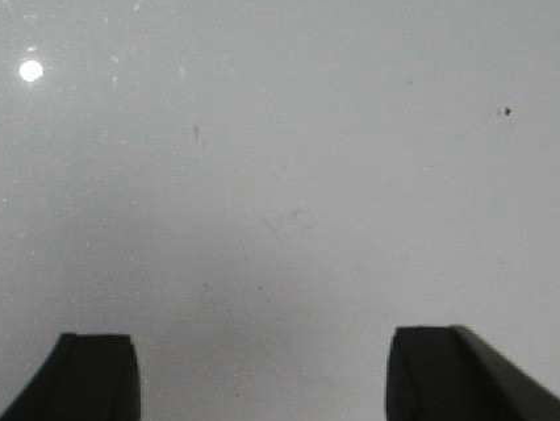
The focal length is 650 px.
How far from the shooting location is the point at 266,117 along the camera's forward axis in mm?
316

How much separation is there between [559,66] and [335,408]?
201mm

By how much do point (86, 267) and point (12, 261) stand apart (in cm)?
3.4

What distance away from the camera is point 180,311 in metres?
0.288

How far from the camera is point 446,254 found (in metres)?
0.301

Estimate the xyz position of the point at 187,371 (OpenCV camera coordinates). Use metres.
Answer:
(-0.040, 0.070, 0.281)

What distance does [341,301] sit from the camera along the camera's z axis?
0.293 m

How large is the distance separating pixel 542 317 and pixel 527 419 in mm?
231

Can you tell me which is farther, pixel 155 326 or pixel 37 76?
pixel 37 76

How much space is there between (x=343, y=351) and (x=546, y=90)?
165mm

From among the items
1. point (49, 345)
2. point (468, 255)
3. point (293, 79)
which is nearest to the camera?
point (49, 345)

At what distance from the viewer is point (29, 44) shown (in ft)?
1.056

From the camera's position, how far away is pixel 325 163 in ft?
1.021

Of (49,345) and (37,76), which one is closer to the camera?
(49,345)

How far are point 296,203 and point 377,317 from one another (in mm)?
64

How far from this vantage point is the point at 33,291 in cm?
28.7

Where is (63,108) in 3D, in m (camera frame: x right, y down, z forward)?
(-0.106, -0.050, 0.313)

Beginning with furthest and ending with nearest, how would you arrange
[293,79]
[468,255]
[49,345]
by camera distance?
[293,79] > [468,255] > [49,345]

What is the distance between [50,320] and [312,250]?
12.1 centimetres

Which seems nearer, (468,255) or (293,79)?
(468,255)

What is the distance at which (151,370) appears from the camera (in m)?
0.280

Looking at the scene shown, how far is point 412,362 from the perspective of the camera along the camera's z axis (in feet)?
0.332

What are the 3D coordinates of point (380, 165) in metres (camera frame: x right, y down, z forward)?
(0.048, -0.022, 0.313)
